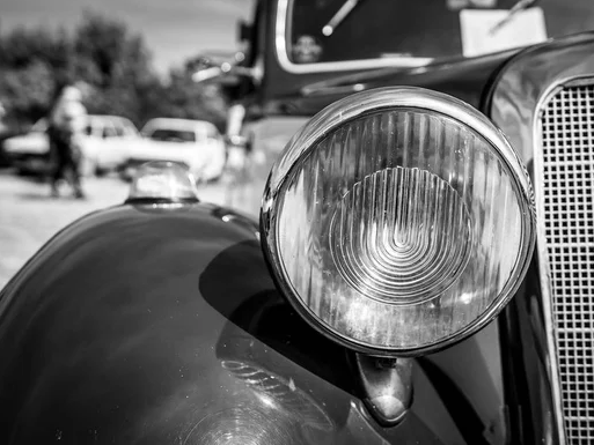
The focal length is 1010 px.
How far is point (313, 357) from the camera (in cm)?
261.7
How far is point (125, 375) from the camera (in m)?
2.510
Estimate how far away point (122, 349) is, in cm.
254.4
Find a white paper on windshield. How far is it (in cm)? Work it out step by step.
Pixel: (501, 36)
Edge pixels: (461, 35), (544, 26)
Size in the image = sqrt((544 - 461)^2 + (35 - 26)^2) = 83 px
Real size ≈ 32.7 cm
Distance = focal length * real size / size in the image = 1010 * 32.7 / 83 = 397.9 cm
